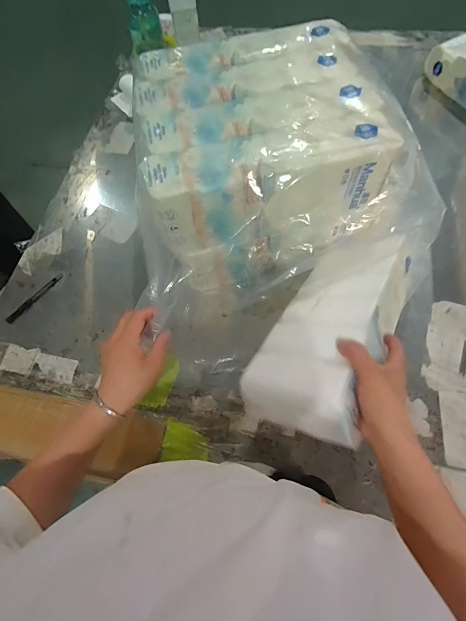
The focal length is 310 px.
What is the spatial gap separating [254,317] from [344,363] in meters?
0.308

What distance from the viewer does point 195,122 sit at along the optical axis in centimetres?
49.5

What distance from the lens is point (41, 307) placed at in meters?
0.670

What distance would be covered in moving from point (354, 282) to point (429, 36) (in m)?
1.119

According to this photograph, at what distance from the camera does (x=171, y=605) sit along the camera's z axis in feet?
0.550

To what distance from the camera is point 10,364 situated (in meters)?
0.608

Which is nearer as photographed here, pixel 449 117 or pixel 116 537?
pixel 116 537

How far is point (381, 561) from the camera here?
0.202 metres

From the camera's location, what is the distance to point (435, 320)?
603mm

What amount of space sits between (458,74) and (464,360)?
800mm

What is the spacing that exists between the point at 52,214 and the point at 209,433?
2.189 ft

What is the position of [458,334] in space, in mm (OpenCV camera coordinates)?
(434, 46, 590)

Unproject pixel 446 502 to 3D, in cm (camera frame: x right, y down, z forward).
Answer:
(19.1, 17.2, 27.3)

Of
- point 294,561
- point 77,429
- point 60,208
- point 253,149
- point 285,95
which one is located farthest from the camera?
point 60,208

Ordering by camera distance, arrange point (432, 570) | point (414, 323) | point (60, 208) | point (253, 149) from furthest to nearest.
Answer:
point (60, 208) → point (414, 323) → point (253, 149) → point (432, 570)

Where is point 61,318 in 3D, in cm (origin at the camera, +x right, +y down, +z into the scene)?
(-36.5, 1.7, 65.3)

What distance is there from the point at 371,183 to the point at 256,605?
1.725 ft

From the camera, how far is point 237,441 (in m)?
0.532

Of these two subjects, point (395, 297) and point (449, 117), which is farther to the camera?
point (449, 117)

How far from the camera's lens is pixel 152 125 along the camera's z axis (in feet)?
1.606

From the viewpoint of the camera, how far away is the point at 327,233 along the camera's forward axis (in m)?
0.589

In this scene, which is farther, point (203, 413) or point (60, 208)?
point (60, 208)

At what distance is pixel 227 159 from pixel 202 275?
22.7 cm
